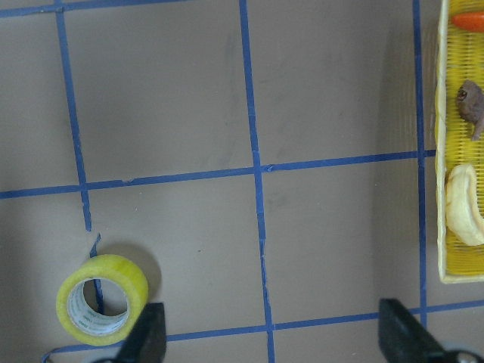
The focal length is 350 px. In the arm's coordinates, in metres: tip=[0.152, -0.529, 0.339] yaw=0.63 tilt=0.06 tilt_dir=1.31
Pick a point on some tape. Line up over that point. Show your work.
Tape: pixel (93, 328)
Spot straight below the gripper: (243, 207)
Offset right in the picture ≈ -0.210 m
Offset up in the picture ≈ -0.157 m
Picture right, in the arm's axes = (cos(yaw), sin(yaw)) = (cos(0.63), sin(0.63)) = (0.808, 0.589)
Picture up, in the arm's axes = (-sin(yaw), cos(yaw)) = (-0.589, 0.808)
Move = offset right · picture right + offset up · picture up = -0.210 · (0.808, 0.589) + (-0.157) · (-0.589, 0.808) = (-0.077, -0.251) m
Target = tip + move = (0.152, -0.529) + (-0.077, -0.251) = (0.075, -0.780) m
Distance to move = √((-0.077)² + (-0.251)²) = 0.263 m
Already lined up (within 0.02 m)? 0.263 ≥ 0.02, so no
